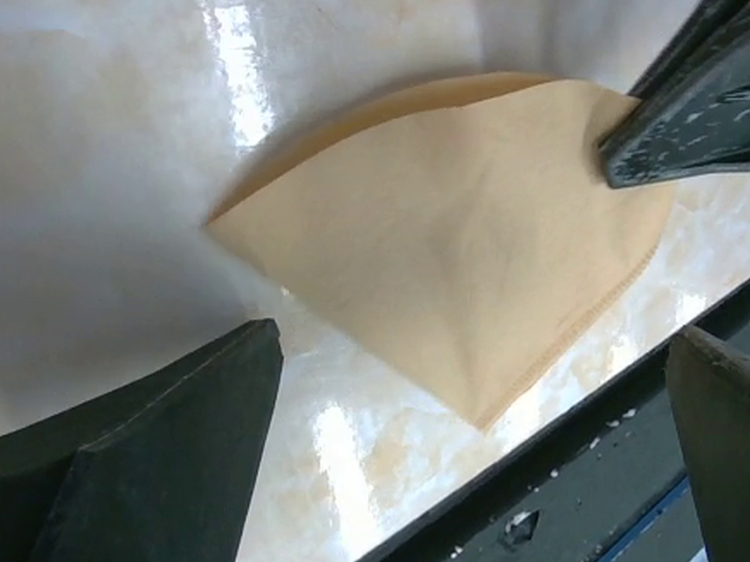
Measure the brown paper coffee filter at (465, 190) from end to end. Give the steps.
True size ~ 8.0 cm
Edge pixels: (356, 338), (548, 80)
Apparent size = sqrt((548 - 356)**2 + (338 - 80)**2) = 322 px
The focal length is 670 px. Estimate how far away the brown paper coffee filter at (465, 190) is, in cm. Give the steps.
Distance from the camera = focal length * true size / apparent size = 670 * 8.0 / 322 = 16.6 cm
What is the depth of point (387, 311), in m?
0.173
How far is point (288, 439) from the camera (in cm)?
16.9
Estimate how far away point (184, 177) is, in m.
0.136
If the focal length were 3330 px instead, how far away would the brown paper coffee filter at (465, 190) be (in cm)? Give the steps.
Distance from the camera = focal length * true size / apparent size = 3330 * 8.0 / 322 = 82.7 cm
